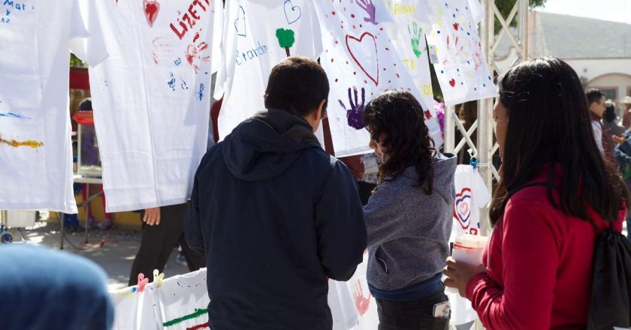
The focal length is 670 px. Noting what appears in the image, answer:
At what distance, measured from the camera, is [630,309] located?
1.71 m

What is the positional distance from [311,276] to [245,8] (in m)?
1.34

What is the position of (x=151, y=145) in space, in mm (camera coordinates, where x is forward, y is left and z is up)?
(2652, 654, 76)

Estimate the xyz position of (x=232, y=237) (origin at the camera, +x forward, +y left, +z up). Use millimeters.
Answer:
(2125, 265, -231)

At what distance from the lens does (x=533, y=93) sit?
1745mm

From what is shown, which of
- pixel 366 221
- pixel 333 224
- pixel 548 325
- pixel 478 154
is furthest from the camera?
pixel 478 154

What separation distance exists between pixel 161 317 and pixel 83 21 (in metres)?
1.31

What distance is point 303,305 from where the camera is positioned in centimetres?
214

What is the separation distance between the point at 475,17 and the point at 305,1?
1941 millimetres

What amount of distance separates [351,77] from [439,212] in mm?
987

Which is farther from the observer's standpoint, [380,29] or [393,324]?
[380,29]

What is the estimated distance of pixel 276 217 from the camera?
82.6 inches

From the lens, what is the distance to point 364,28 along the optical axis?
11.3ft

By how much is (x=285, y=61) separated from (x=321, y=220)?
1.81 ft

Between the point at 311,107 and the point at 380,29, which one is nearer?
the point at 311,107

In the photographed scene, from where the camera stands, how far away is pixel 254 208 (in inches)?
82.6

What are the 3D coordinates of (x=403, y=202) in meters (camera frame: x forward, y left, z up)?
(2.57, -0.34, -0.15)

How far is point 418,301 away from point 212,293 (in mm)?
942

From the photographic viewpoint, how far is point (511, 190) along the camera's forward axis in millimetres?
1744

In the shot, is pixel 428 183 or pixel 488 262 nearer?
pixel 488 262

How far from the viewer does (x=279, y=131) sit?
6.95ft

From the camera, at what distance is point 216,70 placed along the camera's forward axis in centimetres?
306

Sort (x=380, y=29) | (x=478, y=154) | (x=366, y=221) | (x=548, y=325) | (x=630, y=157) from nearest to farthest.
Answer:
(x=548, y=325), (x=366, y=221), (x=380, y=29), (x=478, y=154), (x=630, y=157)
